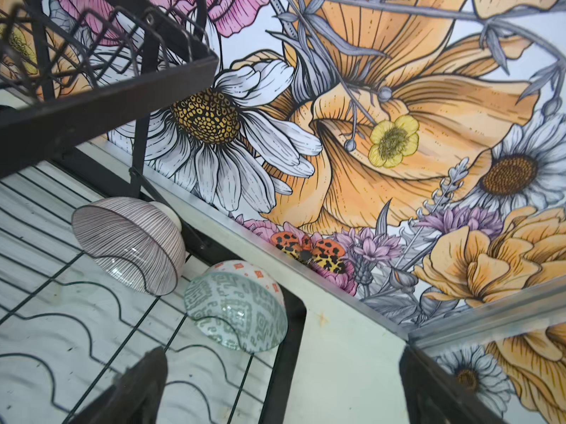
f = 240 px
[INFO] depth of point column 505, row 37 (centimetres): 23
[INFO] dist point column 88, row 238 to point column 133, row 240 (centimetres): 4
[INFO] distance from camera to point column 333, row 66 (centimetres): 27
